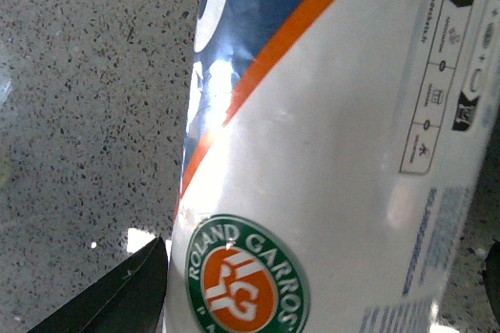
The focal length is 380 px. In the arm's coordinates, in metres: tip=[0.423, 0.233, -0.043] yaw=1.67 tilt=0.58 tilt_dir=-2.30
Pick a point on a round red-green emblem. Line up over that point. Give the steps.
Round red-green emblem: at (245, 288)
Spot straight below the gripper: (318, 251)
Gap right in the image ~ -0.006 m
Gap up in the image ~ 0.000 m
Image right, in the arm's axes = (cos(yaw), sin(yaw)) = (cos(1.67), sin(1.67)) = (-0.099, 0.995)
Image up, in the arm's axes = (-sin(yaw), cos(yaw)) = (-0.995, -0.099)
Move = gap right * image right + gap up * image up = -0.006 * (-0.099, 0.995) + 0.000 * (-0.995, -0.099) = (0.001, -0.006) m
New position = tip + move = (0.423, 0.233) + (0.001, -0.006) = (0.424, 0.227) m
Length of the move = sqrt(0.001**2 + (-0.006)**2) = 0.006 m
Already lined up (within 0.02 m)? 0.006 < 0.02, so yes
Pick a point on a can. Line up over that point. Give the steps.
Can: at (355, 123)
Spot straight below the gripper: (318, 251)
Gap right in the image ~ 0.014 m
Gap up in the image ~ 0.034 m
Image right, in the arm's axes = (cos(yaw), sin(yaw)) = (cos(1.67), sin(1.67)) = (-0.099, 0.995)
Image up, in the arm's axes = (-sin(yaw), cos(yaw)) = (-0.995, -0.099)
Move = gap right * image right + gap up * image up = 0.014 * (-0.099, 0.995) + 0.034 * (-0.995, -0.099) = (-0.035, 0.011) m
New position = tip + move = (0.423, 0.233) + (-0.035, 0.011) = (0.388, 0.244) m
Length of the move = sqrt((-0.035)**2 + 0.011**2) = 0.037 m
Already lined up (within 0.02 m)? 0.037 >= 0.02, so no
